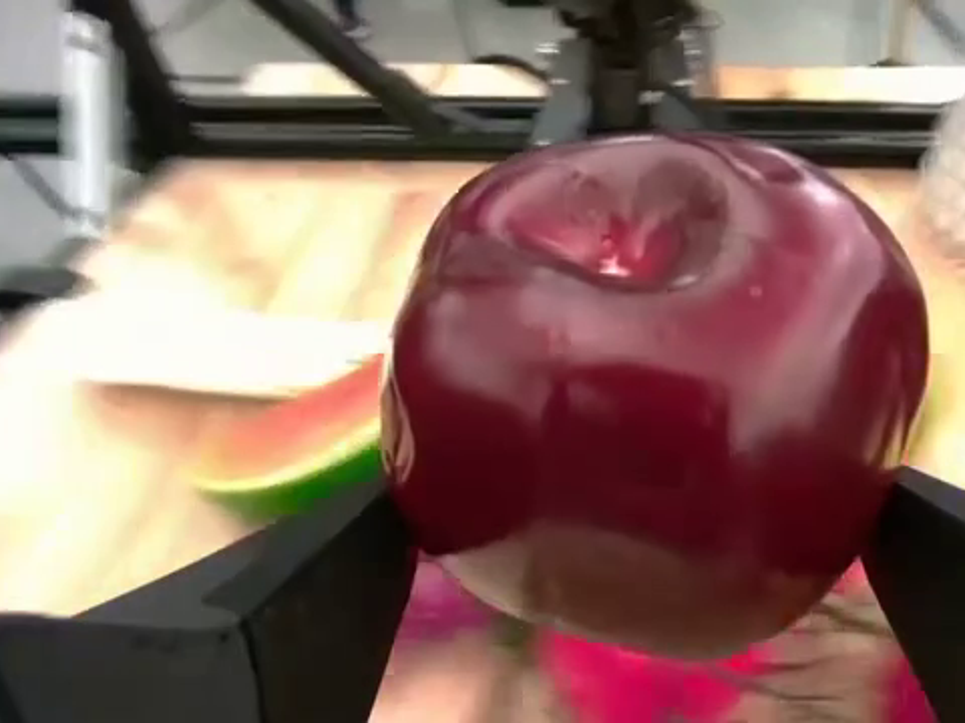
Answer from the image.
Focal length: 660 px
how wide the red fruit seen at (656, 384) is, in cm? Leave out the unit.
6.7
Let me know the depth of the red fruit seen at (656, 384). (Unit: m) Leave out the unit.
0.071
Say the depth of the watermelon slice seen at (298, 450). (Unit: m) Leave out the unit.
0.274
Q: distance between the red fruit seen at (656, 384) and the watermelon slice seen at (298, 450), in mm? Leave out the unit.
242
